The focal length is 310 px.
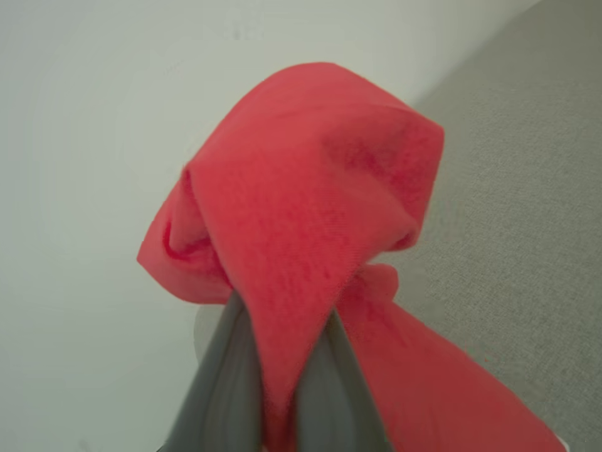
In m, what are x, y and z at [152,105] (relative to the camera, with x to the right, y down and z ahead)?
(-0.170, -0.138, 0.333)

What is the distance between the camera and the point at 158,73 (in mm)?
323

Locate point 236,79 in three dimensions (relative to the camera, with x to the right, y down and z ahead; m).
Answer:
(-0.079, -0.181, 0.371)

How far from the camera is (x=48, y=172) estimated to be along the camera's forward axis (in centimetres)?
30.4

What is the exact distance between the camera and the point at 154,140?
0.349m

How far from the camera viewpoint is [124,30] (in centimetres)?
28.7

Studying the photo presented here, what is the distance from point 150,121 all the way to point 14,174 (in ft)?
0.502

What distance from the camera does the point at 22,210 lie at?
0.997 ft

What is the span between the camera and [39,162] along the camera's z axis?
0.294 m

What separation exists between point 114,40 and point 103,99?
0.196ft

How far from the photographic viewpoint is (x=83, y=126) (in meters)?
0.304

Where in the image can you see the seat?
(552, 220)

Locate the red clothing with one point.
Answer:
(301, 188)

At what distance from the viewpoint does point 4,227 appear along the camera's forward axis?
0.981ft
